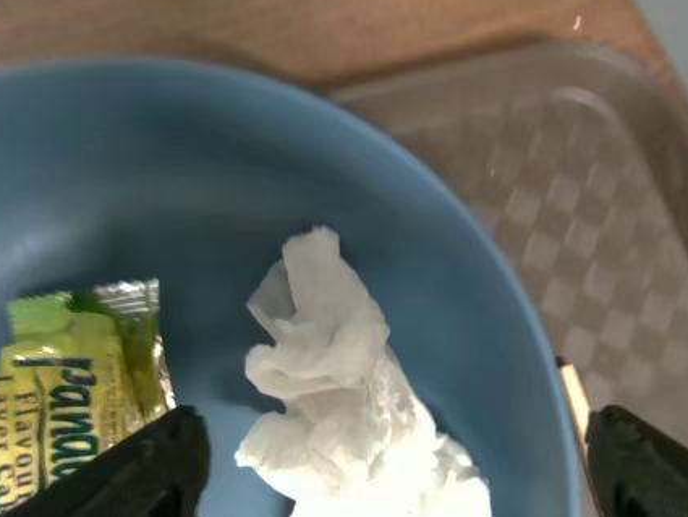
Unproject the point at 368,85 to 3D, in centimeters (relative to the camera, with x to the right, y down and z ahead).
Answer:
(0.9, -6.0, 18.2)

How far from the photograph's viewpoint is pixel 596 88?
0.630 feet

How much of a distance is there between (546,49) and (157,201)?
149mm

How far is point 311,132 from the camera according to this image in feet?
0.444

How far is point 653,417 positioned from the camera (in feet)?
0.563

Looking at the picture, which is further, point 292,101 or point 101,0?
point 101,0

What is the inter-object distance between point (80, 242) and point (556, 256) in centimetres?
15.2

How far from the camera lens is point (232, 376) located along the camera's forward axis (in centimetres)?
16.0

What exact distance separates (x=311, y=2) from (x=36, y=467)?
6.49 inches

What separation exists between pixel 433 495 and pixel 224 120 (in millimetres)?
112

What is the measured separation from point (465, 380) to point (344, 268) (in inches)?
1.82

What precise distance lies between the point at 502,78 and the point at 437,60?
0.082 feet

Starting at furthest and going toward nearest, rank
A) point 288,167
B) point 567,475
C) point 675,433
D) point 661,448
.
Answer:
point 675,433, point 288,167, point 567,475, point 661,448

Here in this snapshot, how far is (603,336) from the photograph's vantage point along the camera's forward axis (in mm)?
175

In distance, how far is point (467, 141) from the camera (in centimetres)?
18.3

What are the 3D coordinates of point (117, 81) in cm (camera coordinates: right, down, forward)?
(-5.5, -4.3, 13.2)

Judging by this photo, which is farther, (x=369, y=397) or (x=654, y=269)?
(x=654, y=269)

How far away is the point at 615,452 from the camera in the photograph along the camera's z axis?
0.287 ft

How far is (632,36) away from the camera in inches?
7.94

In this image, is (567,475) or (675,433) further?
(675,433)

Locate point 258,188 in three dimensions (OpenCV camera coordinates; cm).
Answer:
(-2.5, -2.0, 15.7)

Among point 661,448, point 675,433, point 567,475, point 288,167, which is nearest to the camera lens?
point 661,448

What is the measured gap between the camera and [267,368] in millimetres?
133
